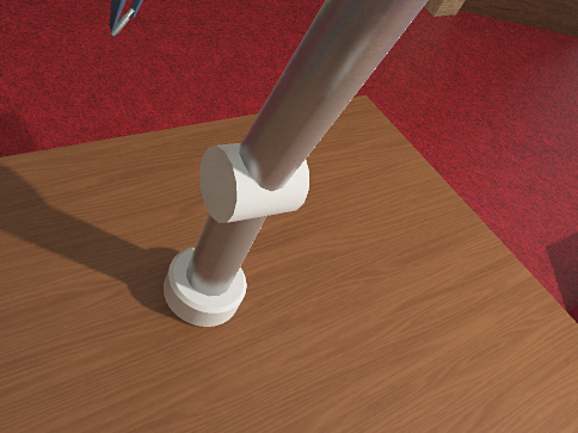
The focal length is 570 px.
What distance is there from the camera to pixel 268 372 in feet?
1.86

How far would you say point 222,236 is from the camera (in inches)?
19.42

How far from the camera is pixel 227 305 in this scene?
0.56m

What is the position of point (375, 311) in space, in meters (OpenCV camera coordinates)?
(0.098, 0.113, 0.672)

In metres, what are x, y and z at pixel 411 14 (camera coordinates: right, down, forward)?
(0.064, -0.108, 0.324)

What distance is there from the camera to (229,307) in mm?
560

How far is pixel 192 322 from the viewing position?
1.844 ft

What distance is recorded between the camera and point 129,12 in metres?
0.66

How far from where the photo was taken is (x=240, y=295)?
572 mm

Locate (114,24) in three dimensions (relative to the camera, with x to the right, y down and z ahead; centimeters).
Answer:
(-20.1, -21.9, 64.2)

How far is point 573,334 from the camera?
0.77m

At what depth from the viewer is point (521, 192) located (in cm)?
234.6
